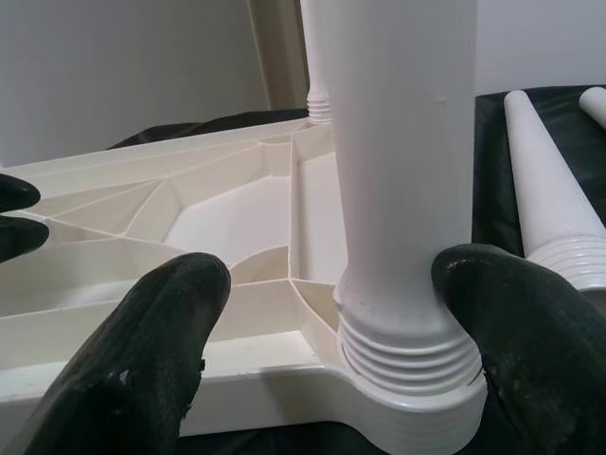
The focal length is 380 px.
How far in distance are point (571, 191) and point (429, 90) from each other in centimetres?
17.8

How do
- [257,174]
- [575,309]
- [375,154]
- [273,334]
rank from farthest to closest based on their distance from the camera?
[257,174] > [273,334] > [375,154] > [575,309]

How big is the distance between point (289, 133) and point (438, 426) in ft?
1.03

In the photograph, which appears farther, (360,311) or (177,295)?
(360,311)

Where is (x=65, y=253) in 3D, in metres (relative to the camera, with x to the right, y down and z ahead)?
(-0.135, 0.018, 0.218)

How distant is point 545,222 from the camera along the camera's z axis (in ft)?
0.61

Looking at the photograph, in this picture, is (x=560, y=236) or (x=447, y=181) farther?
(x=560, y=236)

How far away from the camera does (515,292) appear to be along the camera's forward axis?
0.230 feet

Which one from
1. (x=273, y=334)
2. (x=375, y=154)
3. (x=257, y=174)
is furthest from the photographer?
(x=257, y=174)

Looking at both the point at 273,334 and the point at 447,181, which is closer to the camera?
the point at 447,181

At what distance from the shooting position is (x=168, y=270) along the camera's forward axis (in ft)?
0.26

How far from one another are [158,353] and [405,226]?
63 millimetres

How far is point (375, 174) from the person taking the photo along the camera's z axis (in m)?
0.09

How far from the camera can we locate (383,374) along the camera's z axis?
0.11 m

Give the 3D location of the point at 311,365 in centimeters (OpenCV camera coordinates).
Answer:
(0.3, 4.6, 12.4)

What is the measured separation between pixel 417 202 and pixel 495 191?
219 millimetres

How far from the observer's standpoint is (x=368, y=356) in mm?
113

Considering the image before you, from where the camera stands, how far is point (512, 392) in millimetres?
68

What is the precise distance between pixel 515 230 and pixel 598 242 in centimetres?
8.4

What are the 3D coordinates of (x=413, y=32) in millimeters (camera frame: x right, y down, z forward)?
(23, -40, 80)

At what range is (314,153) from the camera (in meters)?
0.38

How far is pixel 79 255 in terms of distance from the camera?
0.715 feet

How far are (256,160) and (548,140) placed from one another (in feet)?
0.81
